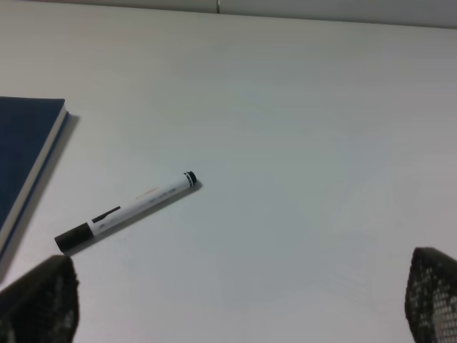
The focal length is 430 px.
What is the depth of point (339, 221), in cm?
41.6
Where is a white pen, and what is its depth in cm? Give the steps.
Position in the image: (86, 231)
Edges: (58, 245), (195, 176)
Size in the image = √((195 - 58)² + (245 - 176)²) = 153 px
Real size ≈ 14.2 cm
Distance from the camera = focal length × real size / size in the image = 430 × 14.2 / 153 = 39.9 cm
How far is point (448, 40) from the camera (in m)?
0.616
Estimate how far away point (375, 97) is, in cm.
53.6
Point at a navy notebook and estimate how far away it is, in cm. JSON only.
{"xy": [31, 121], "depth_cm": 47.5}
